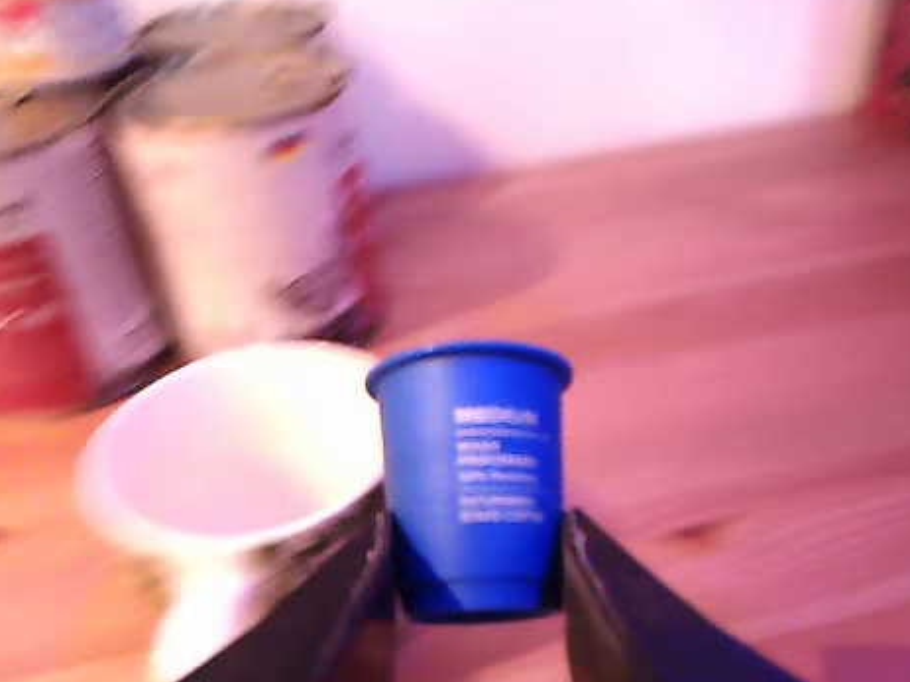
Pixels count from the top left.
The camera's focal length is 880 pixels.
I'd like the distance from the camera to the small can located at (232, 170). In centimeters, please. approximately 32.7 centimeters
